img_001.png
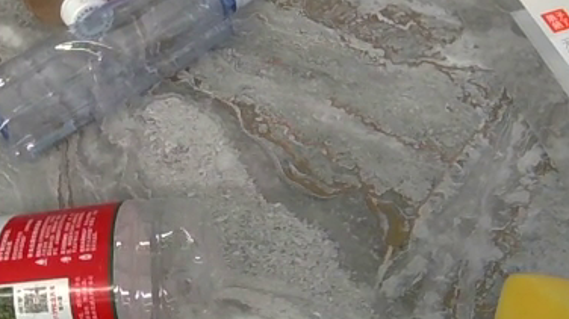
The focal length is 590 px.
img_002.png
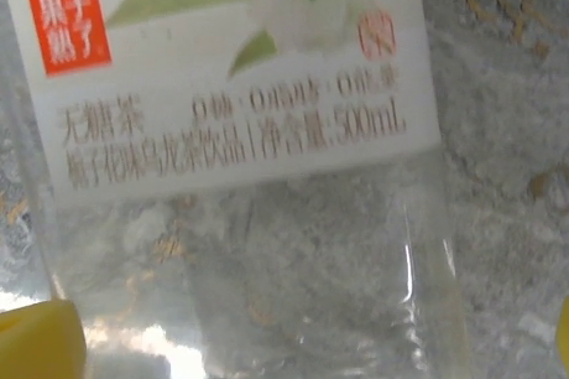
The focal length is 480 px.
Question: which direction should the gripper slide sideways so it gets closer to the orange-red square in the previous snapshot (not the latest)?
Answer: right

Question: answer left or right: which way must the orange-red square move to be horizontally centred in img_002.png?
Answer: right

